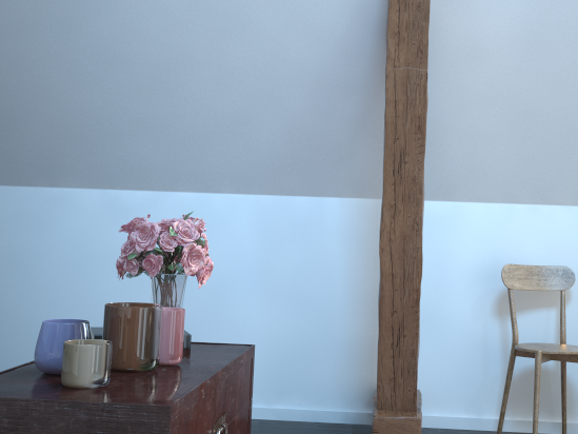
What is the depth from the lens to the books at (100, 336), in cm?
245.2
